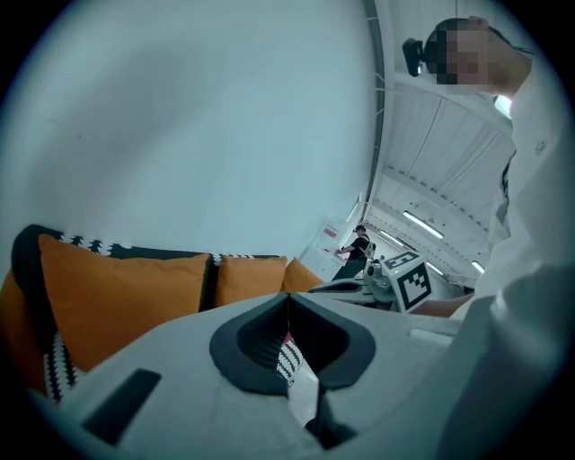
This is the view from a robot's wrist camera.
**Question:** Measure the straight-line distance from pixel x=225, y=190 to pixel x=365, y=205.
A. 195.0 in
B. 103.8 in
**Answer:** A

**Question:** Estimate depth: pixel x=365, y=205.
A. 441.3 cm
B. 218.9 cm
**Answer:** A

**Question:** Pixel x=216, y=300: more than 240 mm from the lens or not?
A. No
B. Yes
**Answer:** B

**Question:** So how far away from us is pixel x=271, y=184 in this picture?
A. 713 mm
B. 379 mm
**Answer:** A

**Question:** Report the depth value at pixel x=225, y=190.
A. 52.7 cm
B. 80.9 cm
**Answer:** A

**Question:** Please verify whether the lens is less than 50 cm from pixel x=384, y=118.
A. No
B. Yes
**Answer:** A

